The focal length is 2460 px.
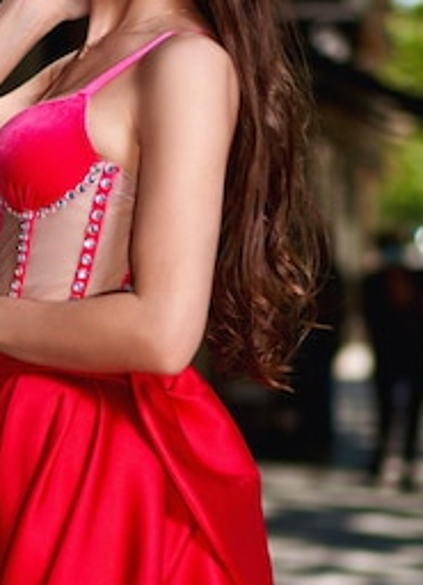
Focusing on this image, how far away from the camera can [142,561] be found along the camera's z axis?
10.4 ft

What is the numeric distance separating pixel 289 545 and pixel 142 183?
10.5 meters

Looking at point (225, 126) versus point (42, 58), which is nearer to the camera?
point (225, 126)

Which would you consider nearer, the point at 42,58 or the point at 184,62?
the point at 184,62

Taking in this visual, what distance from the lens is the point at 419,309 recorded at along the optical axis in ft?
55.9

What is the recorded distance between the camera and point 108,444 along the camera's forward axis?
10.6 feet

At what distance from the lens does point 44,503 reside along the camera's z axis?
3192mm

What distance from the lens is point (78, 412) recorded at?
324cm

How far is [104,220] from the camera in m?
3.14

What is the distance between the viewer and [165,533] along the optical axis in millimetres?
3209

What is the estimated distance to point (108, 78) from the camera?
3.12 m

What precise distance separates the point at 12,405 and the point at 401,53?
53.8 meters

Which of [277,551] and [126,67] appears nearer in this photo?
[126,67]

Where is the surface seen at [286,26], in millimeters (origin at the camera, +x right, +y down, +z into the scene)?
(103, -365, 3389)

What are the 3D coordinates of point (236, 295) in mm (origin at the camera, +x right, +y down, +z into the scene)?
(33, 5, 3263)

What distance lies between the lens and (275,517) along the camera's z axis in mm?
14841

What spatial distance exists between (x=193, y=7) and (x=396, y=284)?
13.8 m

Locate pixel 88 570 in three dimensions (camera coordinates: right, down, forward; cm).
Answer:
(-16, 36, 317)

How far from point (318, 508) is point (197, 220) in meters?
12.5

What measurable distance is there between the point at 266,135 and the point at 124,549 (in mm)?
568

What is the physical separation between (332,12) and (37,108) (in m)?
18.5
